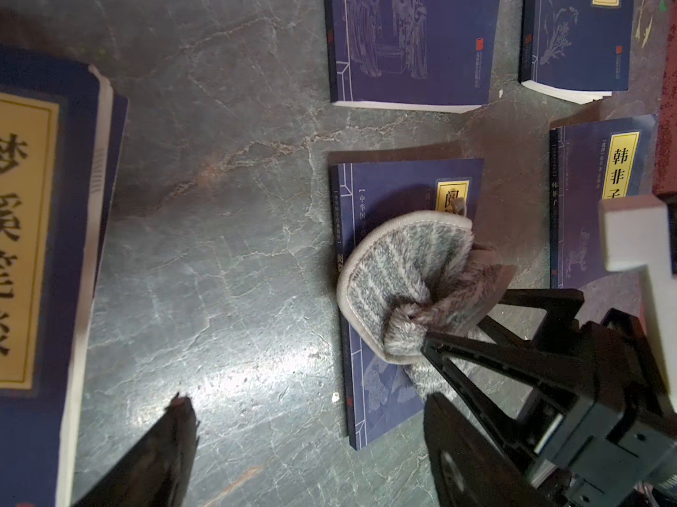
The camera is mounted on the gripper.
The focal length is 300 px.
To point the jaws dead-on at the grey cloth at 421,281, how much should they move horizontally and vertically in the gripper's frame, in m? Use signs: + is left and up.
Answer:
(-0.081, -0.034)
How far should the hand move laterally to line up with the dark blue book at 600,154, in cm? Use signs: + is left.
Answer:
-33.2
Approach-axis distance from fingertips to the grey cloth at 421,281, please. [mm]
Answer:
119
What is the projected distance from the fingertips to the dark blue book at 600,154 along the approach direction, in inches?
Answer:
11.1
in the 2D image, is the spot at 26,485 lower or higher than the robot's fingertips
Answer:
lower
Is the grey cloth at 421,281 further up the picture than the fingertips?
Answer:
yes
